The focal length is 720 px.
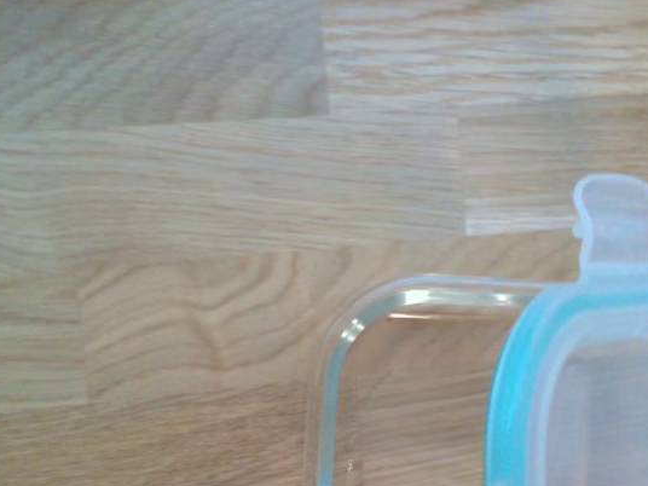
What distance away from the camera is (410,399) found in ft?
0.95

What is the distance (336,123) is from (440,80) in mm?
44

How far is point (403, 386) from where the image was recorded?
28.9 cm

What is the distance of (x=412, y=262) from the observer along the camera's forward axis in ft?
0.94

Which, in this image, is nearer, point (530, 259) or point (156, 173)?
point (156, 173)

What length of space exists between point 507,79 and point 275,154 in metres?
0.10

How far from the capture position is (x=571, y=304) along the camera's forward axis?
291mm

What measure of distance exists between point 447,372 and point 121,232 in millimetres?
139

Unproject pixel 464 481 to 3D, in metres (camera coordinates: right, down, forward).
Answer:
(0.057, 0.097, 0.295)

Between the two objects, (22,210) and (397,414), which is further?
(397,414)

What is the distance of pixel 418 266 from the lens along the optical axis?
28.7cm

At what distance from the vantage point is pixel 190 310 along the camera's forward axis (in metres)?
0.28

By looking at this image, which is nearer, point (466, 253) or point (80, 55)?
point (80, 55)

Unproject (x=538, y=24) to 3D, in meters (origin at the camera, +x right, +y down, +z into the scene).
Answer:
(0.084, -0.086, 0.286)

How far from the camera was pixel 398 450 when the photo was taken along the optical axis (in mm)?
291

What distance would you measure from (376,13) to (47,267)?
156 millimetres

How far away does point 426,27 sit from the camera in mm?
280

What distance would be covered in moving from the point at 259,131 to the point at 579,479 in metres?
0.19

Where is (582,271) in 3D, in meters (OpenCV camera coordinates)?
(0.105, 0.012, 0.296)

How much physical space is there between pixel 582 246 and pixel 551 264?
0.01 m

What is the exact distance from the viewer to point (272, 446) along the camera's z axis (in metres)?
0.28
